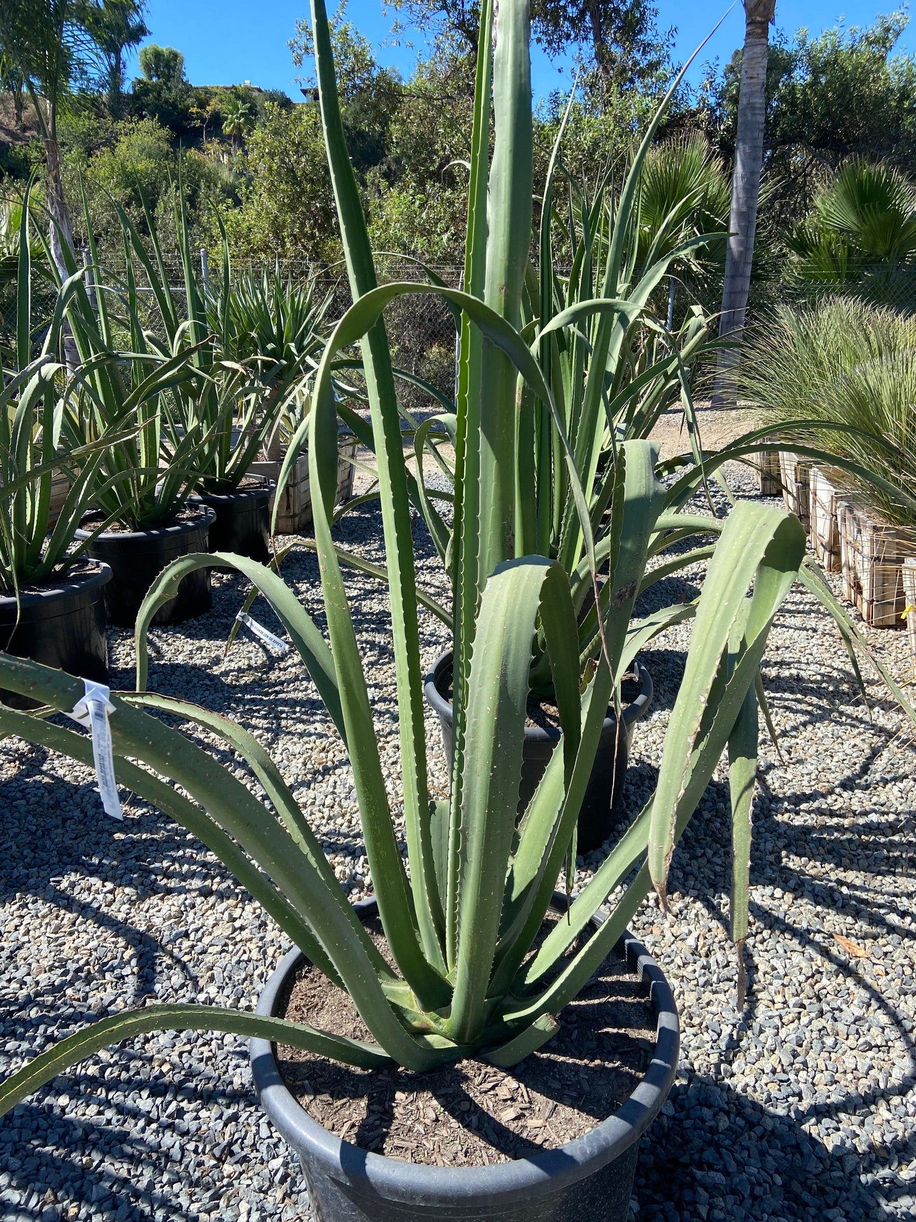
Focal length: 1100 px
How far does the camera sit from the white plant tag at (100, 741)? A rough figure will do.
3 feet
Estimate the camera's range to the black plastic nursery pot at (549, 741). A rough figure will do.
8 feet
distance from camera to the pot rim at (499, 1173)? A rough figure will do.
4 feet
